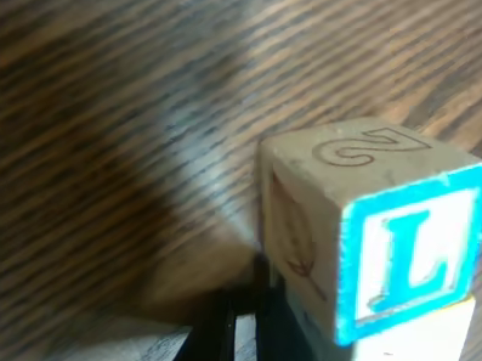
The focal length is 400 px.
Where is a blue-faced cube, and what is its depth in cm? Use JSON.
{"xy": [375, 193], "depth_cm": 5.9}
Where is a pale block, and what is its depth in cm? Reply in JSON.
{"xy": [408, 356], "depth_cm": 7.6}
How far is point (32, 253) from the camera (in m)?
0.073
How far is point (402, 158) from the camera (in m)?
0.067
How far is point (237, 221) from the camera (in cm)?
8.7
